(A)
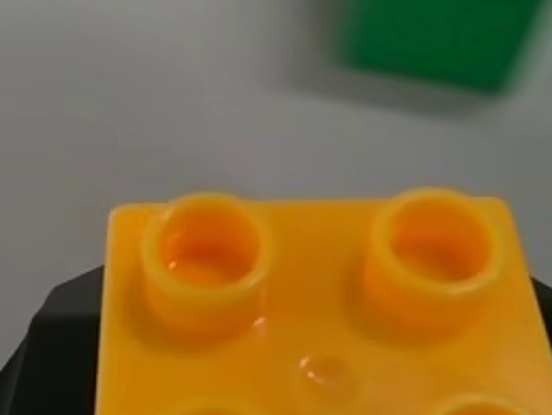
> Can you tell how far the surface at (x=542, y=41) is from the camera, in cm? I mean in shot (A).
15.7 cm
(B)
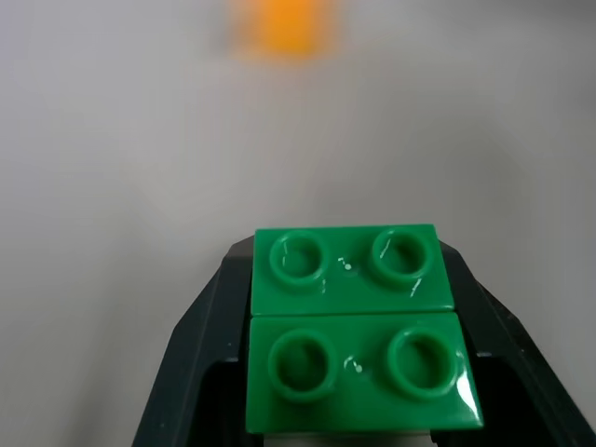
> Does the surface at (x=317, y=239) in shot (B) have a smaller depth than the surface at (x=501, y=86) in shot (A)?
yes
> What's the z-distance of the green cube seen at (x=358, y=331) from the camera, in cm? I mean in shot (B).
6.4 cm
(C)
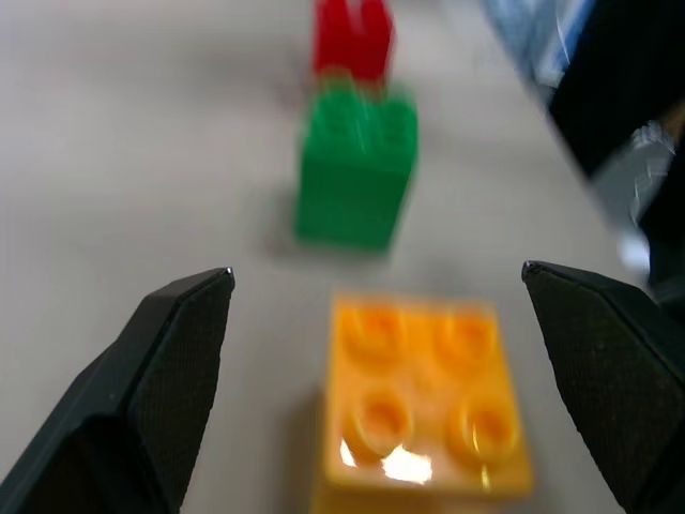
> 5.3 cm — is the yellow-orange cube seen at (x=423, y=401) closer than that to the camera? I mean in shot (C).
no
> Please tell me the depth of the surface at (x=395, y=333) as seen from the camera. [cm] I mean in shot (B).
6.4 cm
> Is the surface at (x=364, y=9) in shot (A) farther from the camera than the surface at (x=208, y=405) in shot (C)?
yes
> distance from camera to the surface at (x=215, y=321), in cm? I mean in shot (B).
6.8 cm
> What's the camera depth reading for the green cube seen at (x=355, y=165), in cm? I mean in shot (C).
11.6 cm
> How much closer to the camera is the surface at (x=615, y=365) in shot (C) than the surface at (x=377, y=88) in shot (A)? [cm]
7.6 cm
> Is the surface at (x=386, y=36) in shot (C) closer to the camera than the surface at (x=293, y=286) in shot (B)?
no
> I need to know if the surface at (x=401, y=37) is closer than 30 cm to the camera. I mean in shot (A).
yes
